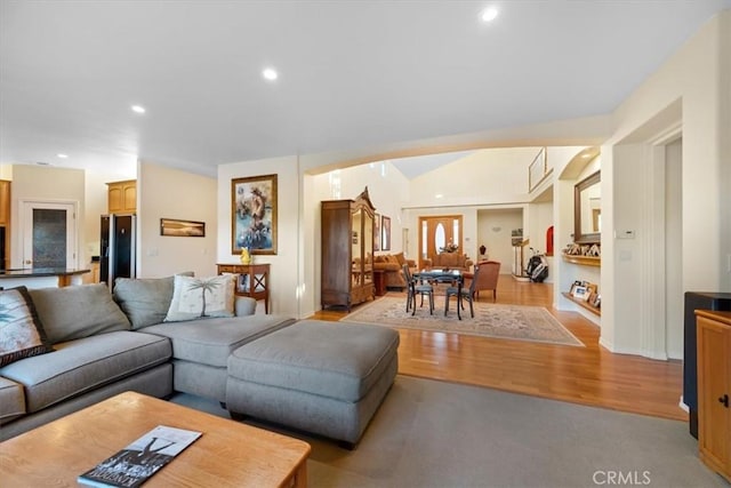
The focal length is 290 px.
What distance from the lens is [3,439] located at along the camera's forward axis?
4.63 ft

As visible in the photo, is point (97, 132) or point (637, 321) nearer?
point (637, 321)

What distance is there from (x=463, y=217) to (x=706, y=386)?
9.90 meters

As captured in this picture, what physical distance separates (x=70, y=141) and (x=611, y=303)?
720cm

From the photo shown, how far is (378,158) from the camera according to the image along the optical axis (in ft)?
14.2

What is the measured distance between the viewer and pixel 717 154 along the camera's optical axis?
1831mm

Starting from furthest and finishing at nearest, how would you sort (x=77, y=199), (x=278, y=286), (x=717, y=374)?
(x=77, y=199) > (x=278, y=286) > (x=717, y=374)

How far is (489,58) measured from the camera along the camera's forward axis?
2275mm

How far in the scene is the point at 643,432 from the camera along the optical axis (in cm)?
184

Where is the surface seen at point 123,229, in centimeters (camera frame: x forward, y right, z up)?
(532, -440, 27)

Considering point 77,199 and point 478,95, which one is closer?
point 478,95

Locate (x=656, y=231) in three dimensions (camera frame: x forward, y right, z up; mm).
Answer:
(2934, 2919, 126)

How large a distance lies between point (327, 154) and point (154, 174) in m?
3.18

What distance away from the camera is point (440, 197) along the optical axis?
37.4 feet

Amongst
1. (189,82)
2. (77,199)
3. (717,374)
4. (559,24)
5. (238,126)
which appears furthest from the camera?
(77,199)

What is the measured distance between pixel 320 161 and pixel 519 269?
29.0 feet

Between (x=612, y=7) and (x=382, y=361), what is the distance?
2.67 meters

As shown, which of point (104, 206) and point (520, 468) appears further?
point (104, 206)

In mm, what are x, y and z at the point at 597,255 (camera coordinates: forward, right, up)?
(4258, 3388, -166)

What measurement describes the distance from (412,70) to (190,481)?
2829 mm

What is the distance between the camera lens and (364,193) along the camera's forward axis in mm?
5957

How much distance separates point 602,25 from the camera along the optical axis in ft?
6.33

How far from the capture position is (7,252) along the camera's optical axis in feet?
16.6
